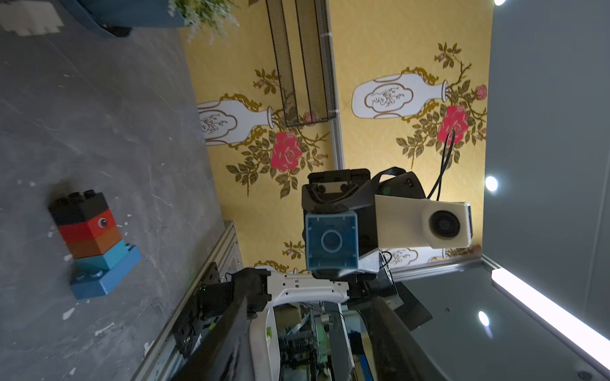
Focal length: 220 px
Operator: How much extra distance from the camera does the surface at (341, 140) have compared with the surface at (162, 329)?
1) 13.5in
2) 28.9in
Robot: 1)
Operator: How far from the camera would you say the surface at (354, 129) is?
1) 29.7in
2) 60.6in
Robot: 1)
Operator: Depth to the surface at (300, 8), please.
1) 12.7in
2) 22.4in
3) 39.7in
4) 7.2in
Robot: 2)
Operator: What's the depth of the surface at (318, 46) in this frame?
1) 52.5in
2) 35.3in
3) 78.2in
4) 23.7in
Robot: 4)
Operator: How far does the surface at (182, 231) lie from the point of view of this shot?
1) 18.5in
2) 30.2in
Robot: 1)
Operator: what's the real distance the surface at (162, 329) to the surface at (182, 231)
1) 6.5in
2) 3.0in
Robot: 1)
